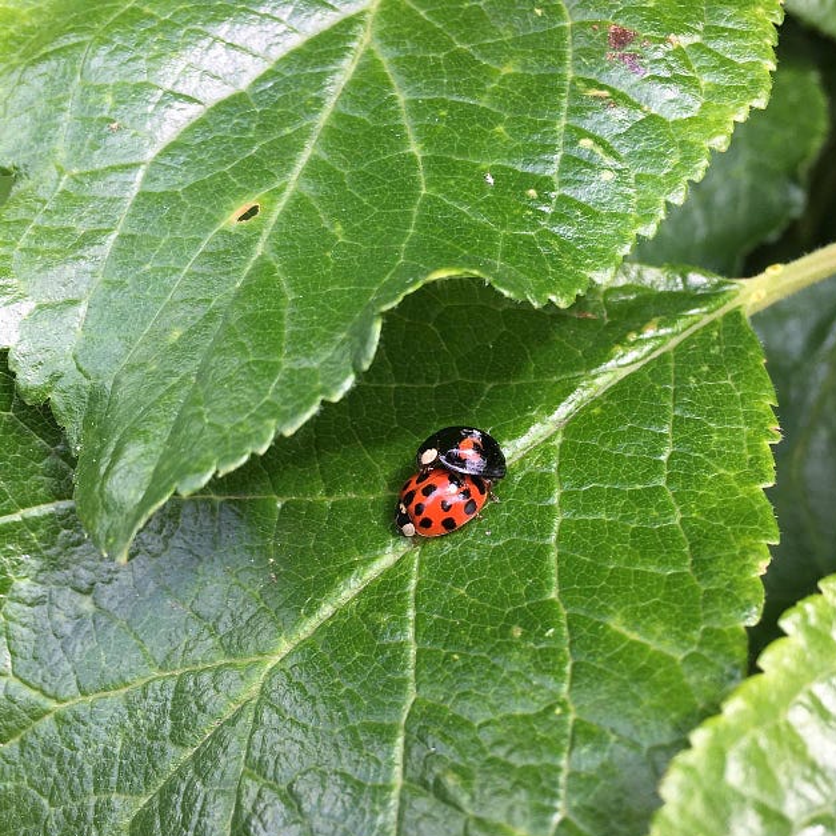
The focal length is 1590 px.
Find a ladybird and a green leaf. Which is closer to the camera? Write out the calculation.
Ladybird: pixel (439, 502), depth ≈ 10.2 cm
Green leaf: pixel (750, 182), depth ≈ 14.1 cm
Compare the depths: 10.2 < 14.1
Closer: ladybird
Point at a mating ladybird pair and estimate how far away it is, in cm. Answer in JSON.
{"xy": [450, 482], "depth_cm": 10.1}
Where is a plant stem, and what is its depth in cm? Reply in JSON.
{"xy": [832, 260], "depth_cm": 11.7}
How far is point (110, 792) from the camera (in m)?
0.100
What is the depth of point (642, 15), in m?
0.108
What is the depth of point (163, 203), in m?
0.103
